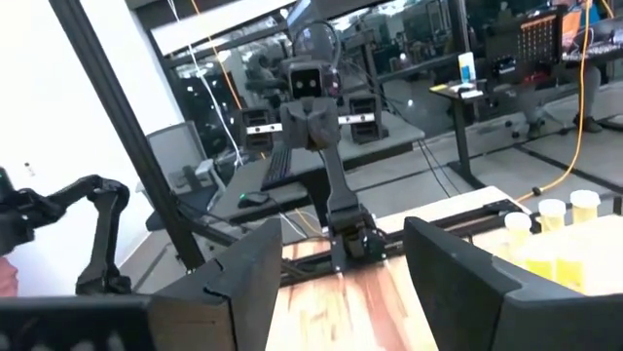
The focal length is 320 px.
- Approach-axis distance from fingertips to the white cap seen at [585, 198], please. No need to be exact. Tell me briefly.
- 0.26 m.
- Does the white cap seen at [585, 198] lie on the left-hand or right-hand side of the gripper? Tell me briefly.
- Pretty sure it's right.
